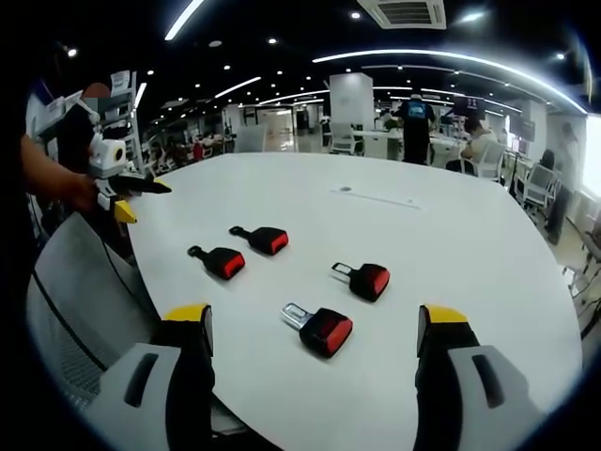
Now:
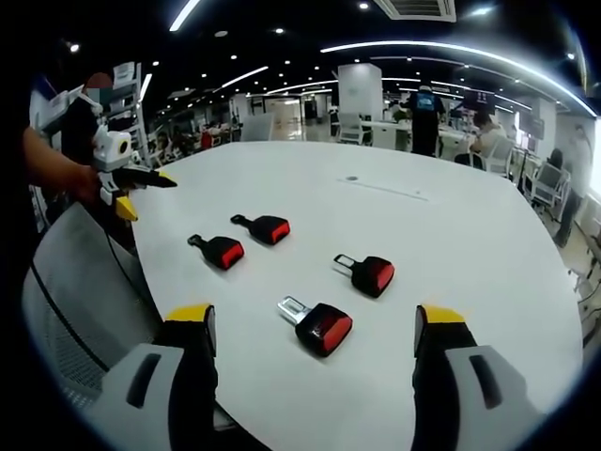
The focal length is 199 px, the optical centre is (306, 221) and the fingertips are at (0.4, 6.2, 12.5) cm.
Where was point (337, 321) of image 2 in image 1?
[338, 324]
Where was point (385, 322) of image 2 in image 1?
[383, 325]
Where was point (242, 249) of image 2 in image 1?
[243, 259]
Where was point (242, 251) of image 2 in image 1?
[243, 261]
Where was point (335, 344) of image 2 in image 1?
[338, 345]
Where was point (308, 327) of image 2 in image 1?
[311, 330]
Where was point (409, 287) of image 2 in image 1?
[405, 292]
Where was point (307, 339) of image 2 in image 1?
[311, 342]
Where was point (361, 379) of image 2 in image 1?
[363, 378]
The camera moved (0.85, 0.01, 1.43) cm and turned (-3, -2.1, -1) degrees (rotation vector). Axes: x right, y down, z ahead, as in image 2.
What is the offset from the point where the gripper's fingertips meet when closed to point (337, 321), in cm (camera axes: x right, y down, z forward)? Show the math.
Match in image 1: (338, 324)
Lens distortion: small
With the camera's turn undone = (338, 324) rotated by (3, 2.1, 1) degrees = (343, 312)
Parallax in y = 312 - 321 = -9 px, too small to triangulate
Depth: about 18.6 cm
Right of the camera: about 3.2 cm
Down from the camera: about 10.5 cm
From the fingertips = (right, down, depth) - fingertips = (3.2, 10.5, 18.6) - (0.4, 6.2, 12.5) = (2.8, 4.3, 6.1) cm
Between the fingers? no
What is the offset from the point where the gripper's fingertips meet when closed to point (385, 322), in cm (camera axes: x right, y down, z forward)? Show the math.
Match in image 1: (383, 325)
Lens distortion: too large to triangulate
Depth: about 20.1 cm
Right of the camera: about 9.4 cm
Down from the camera: about 12.1 cm
From the fingertips = (right, down, depth) - fingertips = (9.4, 12.1, 20.1) - (0.4, 6.2, 12.5) = (9.0, 5.9, 7.6) cm
Between the fingers? no
